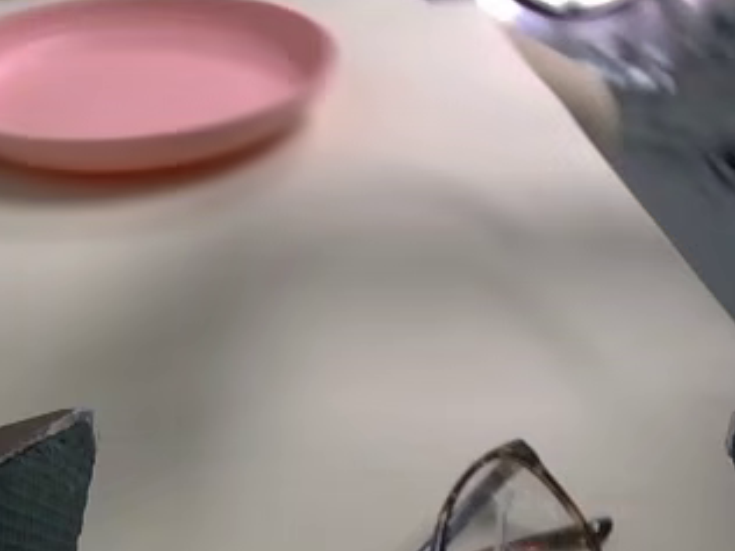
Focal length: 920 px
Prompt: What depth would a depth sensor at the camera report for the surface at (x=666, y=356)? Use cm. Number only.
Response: 28.7

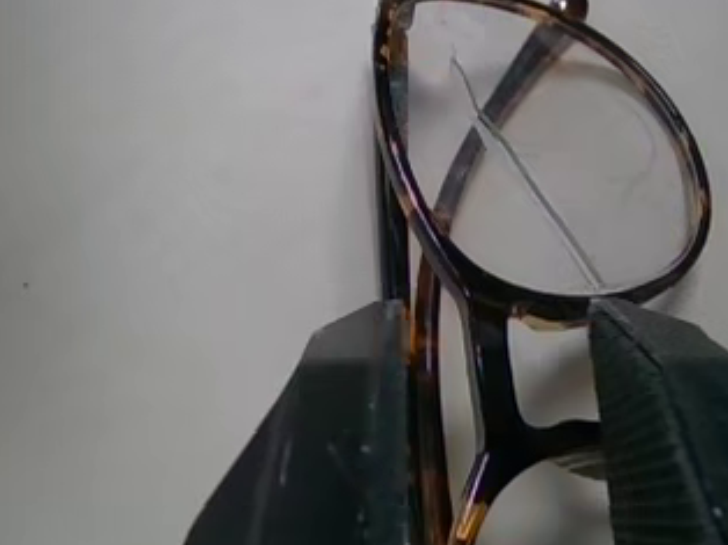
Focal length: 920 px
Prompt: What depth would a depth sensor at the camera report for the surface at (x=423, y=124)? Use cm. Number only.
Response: 13.6

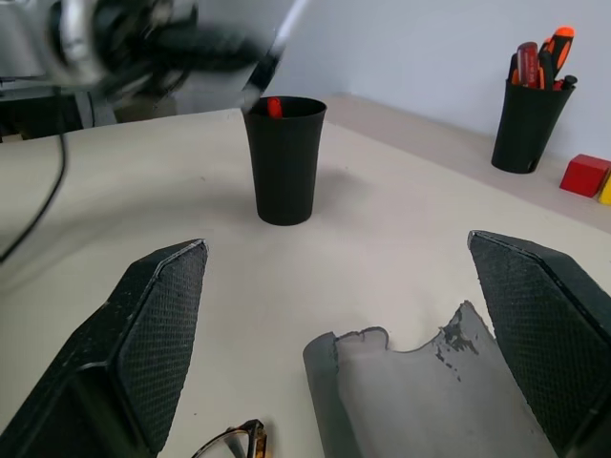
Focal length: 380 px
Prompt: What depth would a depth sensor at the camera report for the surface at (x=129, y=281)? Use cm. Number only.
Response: 7.0

